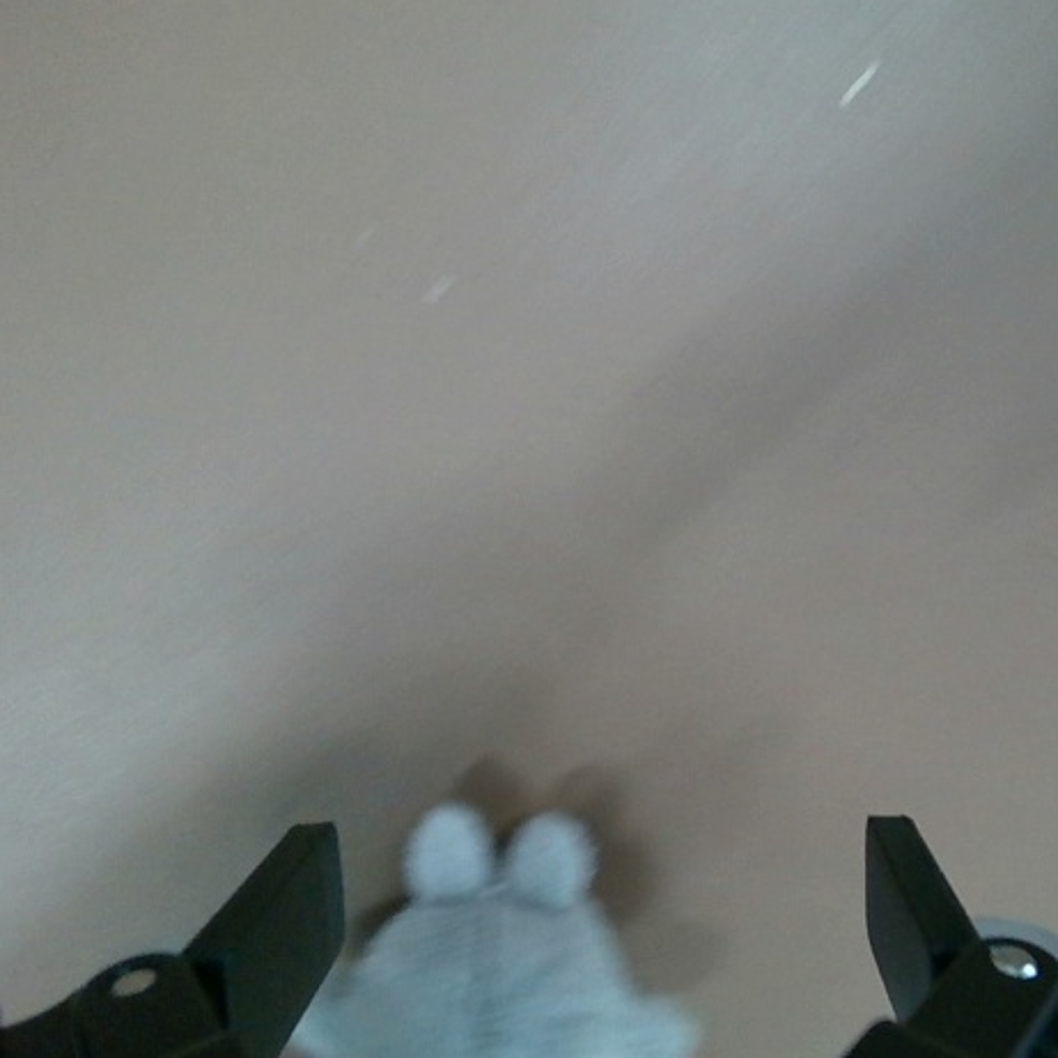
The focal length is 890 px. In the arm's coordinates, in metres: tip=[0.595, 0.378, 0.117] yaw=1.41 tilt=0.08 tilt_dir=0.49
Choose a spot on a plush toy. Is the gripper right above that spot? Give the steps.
Plush toy: at (503, 960)
Where the gripper would land: (607, 641)
Gap right in the image ≈ -0.028 m
Gap up in the image ≈ -0.068 m
Image right, in the arm's axes = (cos(yaw), sin(yaw)) = (cos(1.41), sin(1.41)) = (0.160, 0.987)
Image up, in the arm's axes = (-sin(yaw), cos(yaw)) = (-0.987, 0.160)
Move = gap right × image right + gap up × image up = -0.028 × (0.160, 0.987) + (-0.068) × (-0.987, 0.160) = (0.063, -0.039) m
New position = tip + move = (0.595, 0.378) + (0.063, -0.039) = (0.658, 0.339) m
Length of the move = √(0.063² + (-0.039)²) = 0.074 m
Lined up (within 0.02 m)? 0.074 ≥ 0.02, so no
